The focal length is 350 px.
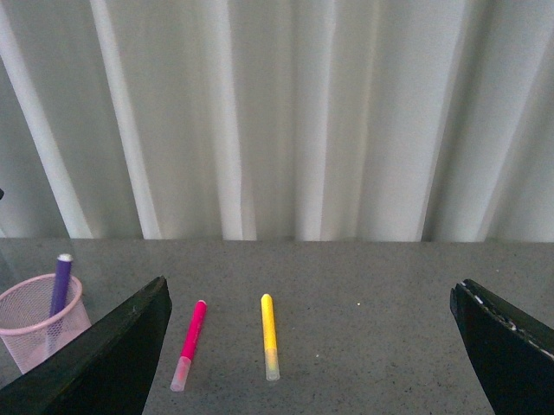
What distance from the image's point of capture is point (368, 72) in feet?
1.747

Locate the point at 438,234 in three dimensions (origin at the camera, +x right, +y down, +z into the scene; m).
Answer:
(0.320, 0.046, 0.682)

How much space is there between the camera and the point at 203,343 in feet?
1.443

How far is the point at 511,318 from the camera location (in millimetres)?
78

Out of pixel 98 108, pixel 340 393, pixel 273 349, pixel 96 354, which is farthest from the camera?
pixel 98 108

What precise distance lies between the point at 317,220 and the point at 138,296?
560 millimetres

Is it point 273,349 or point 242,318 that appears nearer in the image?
point 273,349

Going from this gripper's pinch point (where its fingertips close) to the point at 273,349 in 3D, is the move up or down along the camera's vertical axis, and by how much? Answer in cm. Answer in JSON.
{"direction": "down", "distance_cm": 14.8}

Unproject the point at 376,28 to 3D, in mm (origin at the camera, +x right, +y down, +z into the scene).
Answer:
(146, -267, 499)

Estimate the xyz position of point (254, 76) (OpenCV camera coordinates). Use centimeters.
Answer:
(-3.4, -20.9, 53.0)

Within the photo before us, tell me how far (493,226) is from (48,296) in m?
0.735

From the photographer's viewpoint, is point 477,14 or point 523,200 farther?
point 523,200

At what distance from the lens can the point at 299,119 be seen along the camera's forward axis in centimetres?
56.4

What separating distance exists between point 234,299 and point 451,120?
17.77 inches

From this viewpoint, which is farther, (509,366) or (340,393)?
(340,393)

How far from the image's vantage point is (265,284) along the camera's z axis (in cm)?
54.2

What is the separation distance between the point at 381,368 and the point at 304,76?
421 millimetres

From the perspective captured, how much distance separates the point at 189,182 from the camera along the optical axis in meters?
0.637

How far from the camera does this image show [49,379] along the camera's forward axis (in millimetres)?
62

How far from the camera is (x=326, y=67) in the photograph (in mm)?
499

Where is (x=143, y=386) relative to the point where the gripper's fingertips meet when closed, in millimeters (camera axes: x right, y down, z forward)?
(-41, 21, -15)

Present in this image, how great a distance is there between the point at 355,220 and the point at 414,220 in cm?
10.8

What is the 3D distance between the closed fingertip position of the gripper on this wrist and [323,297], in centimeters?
42.9

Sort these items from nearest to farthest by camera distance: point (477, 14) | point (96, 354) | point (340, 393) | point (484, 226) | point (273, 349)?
point (96, 354) < point (340, 393) < point (273, 349) < point (477, 14) < point (484, 226)

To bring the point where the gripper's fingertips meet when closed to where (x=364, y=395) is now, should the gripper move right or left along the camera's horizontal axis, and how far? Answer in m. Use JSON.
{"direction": "right", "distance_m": 0.088}

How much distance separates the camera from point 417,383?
38.8 centimetres

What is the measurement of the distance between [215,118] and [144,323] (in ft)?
1.675
